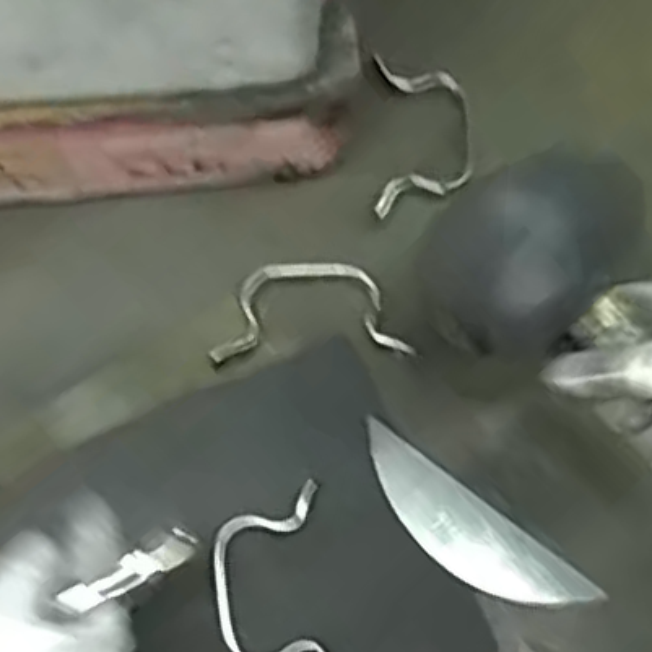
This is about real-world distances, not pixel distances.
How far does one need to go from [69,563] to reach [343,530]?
17.0 cm

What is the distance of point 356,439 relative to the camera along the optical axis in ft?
1.640

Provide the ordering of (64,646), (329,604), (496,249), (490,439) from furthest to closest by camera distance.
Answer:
(490,439) > (329,604) > (496,249) > (64,646)

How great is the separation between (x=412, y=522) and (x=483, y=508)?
0.125ft

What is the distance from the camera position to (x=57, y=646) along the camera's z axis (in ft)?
1.068

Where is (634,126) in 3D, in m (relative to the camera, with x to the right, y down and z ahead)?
(0.177, -0.113, 0.591)

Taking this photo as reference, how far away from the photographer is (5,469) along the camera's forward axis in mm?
496

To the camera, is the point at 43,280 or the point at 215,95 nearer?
the point at 215,95

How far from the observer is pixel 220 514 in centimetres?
47.9

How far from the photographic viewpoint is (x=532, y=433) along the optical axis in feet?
1.707

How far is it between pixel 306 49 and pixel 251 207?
0.439 feet

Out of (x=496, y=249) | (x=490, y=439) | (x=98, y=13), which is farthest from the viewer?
(x=490, y=439)

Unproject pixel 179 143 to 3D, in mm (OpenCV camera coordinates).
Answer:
(-74, -91, 520)

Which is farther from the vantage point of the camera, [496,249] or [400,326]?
[400,326]

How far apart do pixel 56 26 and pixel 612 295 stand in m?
0.255

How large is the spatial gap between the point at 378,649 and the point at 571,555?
111 millimetres

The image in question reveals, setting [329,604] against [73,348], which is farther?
[73,348]

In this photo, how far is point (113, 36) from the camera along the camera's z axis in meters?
0.431

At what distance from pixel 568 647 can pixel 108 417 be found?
258mm

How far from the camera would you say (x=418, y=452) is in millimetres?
504

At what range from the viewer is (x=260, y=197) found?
57.5 cm

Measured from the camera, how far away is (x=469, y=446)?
0.514m

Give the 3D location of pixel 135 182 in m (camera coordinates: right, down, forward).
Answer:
(-0.101, -0.075, 0.542)
